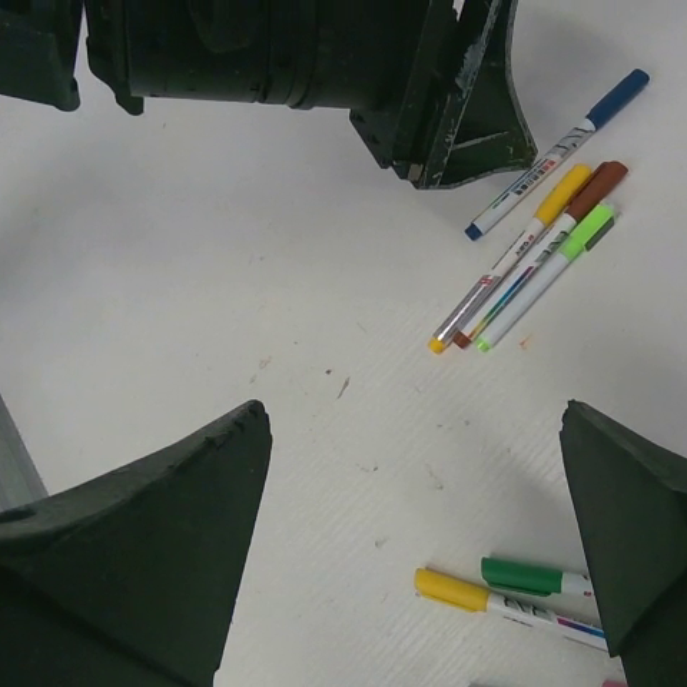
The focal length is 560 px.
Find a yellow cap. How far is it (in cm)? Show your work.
Position in the image: (440, 587)
Edge pixels: (415, 579), (485, 603)
Apparent size = sqrt((485 - 415)^2 + (603 - 579)^2) = 74 px
Actual size ≈ 4.0 cm
Depth = focal length * actual size / apparent size = 560 * 4.0 / 74 = 30.3 cm
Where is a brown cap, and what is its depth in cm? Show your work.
Position in the image: (608, 175)
Edge pixels: (569, 214), (620, 163)
Apparent size = sqrt((620 - 569)^2 + (214 - 163)^2) = 72 px
Actual size ≈ 4.0 cm
Depth = focal length * actual size / apparent size = 560 * 4.0 / 72 = 31.1 cm
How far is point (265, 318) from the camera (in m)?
0.40
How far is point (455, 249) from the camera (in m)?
0.35
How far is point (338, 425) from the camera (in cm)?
35.4
